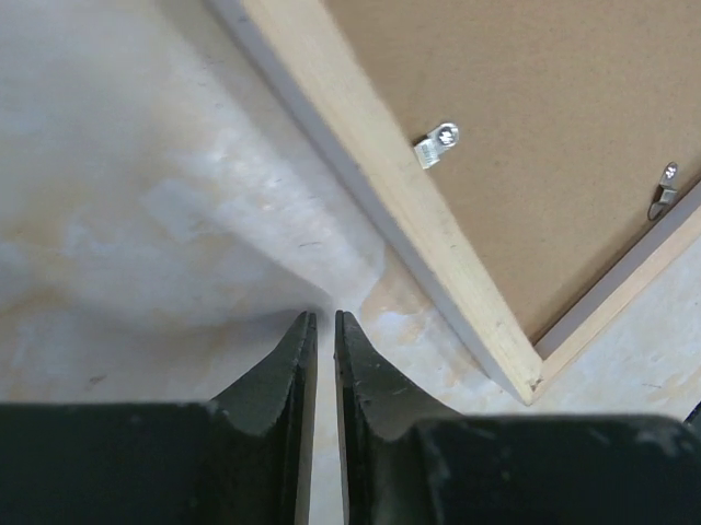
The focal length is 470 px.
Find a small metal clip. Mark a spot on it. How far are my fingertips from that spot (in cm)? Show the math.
Where the fingertips would meet: at (325, 324), depth ≈ 14.9 cm
Small metal clip: at (667, 191), depth ≈ 18.4 cm
Forward = object depth - fingertip depth = 18.4 - 14.9 = 3.5 cm
Right of the fingertips ≈ 13.4 cm
Down from the fingertips ≈ -4.7 cm
Straight-line distance = √(forward² + right² + down²) = √(3.5² + 13.4² + (-4.7)²) = 14.6 cm
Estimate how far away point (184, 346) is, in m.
0.139
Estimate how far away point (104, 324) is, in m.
0.128
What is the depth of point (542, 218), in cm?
16.4
